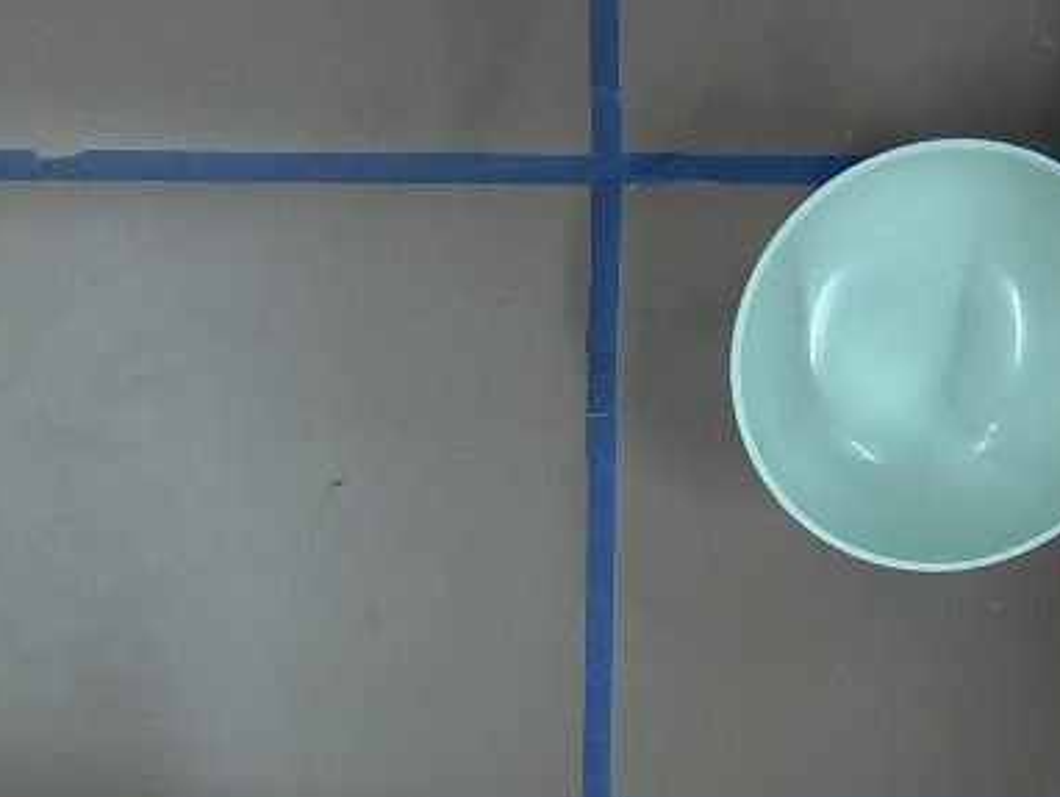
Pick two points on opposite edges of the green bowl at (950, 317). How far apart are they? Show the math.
Real size ≈ 13.6 cm
Edge pixels: (946, 140), (946, 570)
Size in pixels = 570 - 140 = 430 px
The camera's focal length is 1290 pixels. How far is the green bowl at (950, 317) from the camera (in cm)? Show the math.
Depth = focal length * real size / size in pixels = 1290 * 13.6 / 430 = 40.8 cm
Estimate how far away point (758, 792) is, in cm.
48.6
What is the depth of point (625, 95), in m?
0.432
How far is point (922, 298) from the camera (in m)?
0.447
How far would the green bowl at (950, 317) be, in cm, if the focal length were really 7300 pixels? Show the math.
Depth = focal length * real size / size in pixels = 7300 * 13.6 / 430 = 230.9 cm
